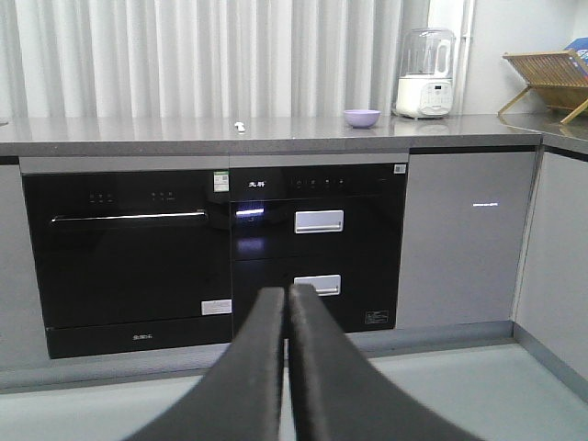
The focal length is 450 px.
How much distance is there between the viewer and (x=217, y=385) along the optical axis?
74 millimetres

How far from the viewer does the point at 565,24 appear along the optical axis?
2091 millimetres

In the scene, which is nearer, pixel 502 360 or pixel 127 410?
pixel 127 410

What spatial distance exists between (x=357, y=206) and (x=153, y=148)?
67.2 cm

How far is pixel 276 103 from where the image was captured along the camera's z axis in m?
2.014

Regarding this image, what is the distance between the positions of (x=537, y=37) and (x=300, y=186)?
144.7 centimetres

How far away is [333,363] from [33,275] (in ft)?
5.009

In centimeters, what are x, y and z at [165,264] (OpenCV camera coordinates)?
(-37.6, 19.9, 145.1)

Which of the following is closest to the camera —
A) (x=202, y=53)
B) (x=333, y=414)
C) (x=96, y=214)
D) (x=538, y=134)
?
(x=333, y=414)

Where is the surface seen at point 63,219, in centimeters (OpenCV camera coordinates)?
(-65.0, 5.2, 135.3)

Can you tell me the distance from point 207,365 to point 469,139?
116.9 cm

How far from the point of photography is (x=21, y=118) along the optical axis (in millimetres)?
1785

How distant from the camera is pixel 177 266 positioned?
146.1 centimetres

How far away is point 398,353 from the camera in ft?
5.610

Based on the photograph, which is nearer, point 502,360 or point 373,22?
point 502,360

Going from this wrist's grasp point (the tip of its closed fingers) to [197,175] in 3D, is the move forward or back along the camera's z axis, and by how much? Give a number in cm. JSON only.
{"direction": "forward", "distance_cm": 126.9}

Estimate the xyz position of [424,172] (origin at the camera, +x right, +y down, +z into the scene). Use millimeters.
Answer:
(465, -97, 1508)

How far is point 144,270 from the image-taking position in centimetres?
144.4

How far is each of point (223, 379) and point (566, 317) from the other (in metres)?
1.707

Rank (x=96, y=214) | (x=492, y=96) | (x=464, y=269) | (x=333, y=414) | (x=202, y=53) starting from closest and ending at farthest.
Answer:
(x=333, y=414), (x=96, y=214), (x=464, y=269), (x=202, y=53), (x=492, y=96)

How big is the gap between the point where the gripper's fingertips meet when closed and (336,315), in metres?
1.559

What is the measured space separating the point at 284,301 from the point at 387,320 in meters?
1.655

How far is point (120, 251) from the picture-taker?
1412 mm

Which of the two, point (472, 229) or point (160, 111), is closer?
point (472, 229)

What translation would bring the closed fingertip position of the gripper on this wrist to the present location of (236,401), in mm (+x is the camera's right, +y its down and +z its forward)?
(-7, 0, -52)

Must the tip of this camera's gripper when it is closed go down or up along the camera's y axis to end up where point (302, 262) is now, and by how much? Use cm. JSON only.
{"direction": "down", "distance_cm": 17.6}

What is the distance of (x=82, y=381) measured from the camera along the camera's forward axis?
5.037ft
